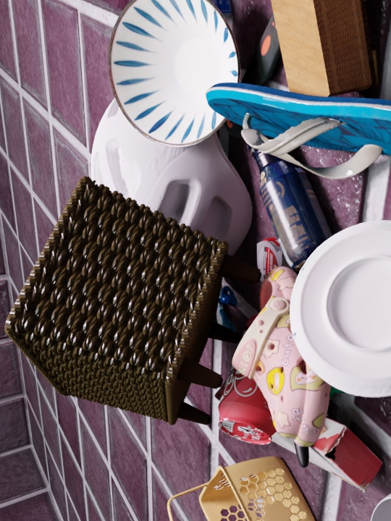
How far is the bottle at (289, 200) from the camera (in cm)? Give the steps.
Opposite edges: (249, 145), (298, 268)
Physical size ≈ 14.3 cm
Size in the image = sqrt((298 - 249)^2 + (268 - 145)^2) = 132 px
Focal length ≈ 660 px
Distance = focal length * physical size / size in the image = 660 * 14.3 / 132 = 71.5 cm
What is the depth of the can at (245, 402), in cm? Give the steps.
Opposite edges: (234, 369), (257, 444)
Physical size ≈ 9.1 cm
Size in the image = sqrt((257 - 234)^2 + (444 - 369)^2) = 78 px
Distance = focal length * physical size / size in the image = 660 * 9.1 / 78 = 77.0 cm
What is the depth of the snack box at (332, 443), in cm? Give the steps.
Opposite edges: (215, 395), (376, 474)
Physical size ≈ 21.9 cm
Size in the image = sqrt((376 - 215)^2 + (474 - 395)^2) = 179 px
Distance = focal length * physical size / size in the image = 660 * 21.9 / 179 = 80.7 cm
